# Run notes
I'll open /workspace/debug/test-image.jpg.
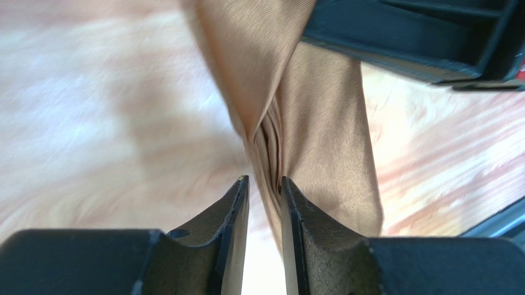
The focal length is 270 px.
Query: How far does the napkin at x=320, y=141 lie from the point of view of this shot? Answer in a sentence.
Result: The napkin at x=320, y=141 sits about 17.7 centimeters away.
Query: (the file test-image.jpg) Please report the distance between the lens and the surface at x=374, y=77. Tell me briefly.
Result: About 18.0 centimeters.
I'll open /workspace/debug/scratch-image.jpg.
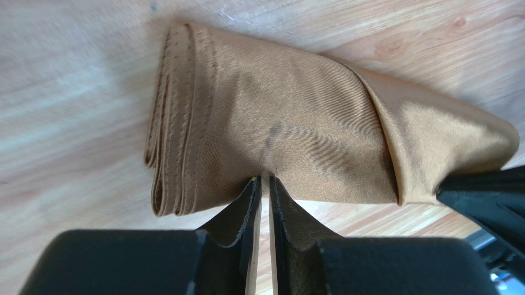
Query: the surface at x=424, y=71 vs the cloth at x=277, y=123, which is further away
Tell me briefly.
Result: Farther: the surface at x=424, y=71
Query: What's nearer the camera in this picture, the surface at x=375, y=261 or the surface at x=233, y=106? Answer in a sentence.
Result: It's the surface at x=375, y=261.
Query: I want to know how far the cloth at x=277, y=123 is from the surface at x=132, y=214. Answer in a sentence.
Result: That's roughly 8.9 centimeters.
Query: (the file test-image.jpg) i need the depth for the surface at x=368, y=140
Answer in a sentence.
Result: It's about 19.4 centimeters away.
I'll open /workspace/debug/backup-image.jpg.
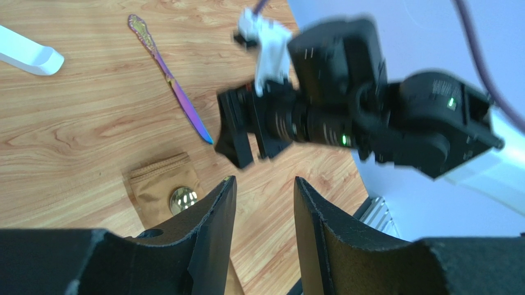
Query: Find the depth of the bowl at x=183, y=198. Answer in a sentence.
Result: The depth is 36.0 centimeters.
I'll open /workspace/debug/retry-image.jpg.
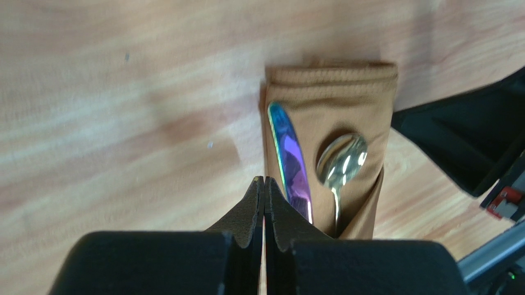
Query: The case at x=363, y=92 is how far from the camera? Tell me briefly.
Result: 17.8 centimeters or so.
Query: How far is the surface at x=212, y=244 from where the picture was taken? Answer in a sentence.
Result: I'd estimate 3.2 centimeters.
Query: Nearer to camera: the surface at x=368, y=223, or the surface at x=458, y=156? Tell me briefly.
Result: Looks like the surface at x=458, y=156.
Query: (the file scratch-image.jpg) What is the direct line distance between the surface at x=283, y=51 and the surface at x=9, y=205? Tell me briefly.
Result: Roughly 13.6 centimeters.
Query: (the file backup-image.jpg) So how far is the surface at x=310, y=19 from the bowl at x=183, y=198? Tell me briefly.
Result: Straight line: 58.9 centimeters.
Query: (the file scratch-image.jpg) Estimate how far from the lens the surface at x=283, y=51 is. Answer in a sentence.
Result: That's 12.1 centimeters.
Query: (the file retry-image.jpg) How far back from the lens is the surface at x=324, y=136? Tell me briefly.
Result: Somewhere near 18.3 centimeters.
